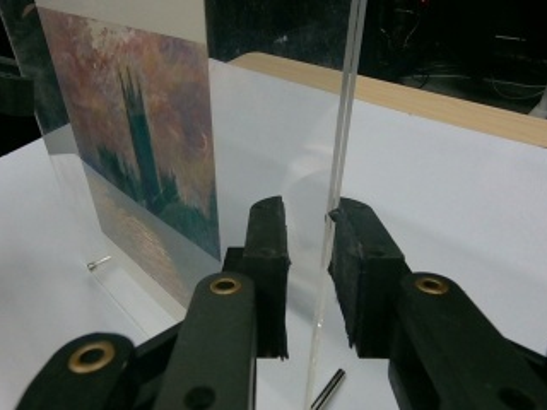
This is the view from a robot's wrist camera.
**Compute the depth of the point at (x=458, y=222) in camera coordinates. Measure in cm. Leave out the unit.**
32.1

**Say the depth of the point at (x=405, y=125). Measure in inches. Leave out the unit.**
17.4

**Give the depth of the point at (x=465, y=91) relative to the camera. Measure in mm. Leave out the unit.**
1693

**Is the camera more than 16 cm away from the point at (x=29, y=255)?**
Yep.

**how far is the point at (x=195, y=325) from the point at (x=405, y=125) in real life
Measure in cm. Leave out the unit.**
43.4

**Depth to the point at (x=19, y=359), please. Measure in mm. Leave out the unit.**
280

